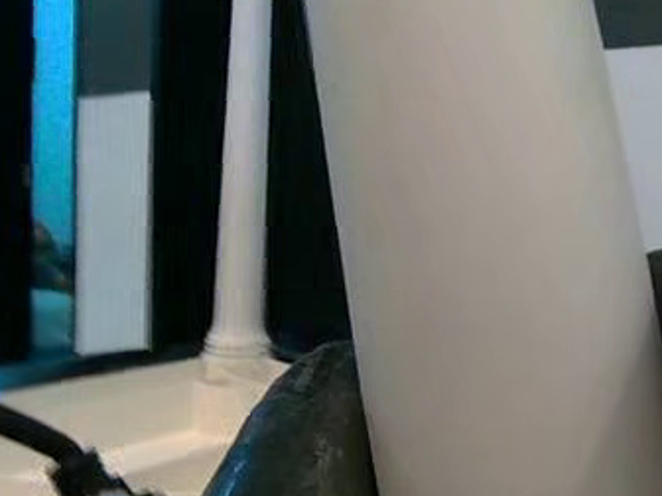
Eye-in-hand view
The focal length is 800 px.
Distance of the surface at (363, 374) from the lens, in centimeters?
8.2 centimeters
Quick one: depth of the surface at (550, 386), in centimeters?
7.3 centimeters
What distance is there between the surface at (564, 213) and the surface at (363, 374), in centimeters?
2.6 centimeters
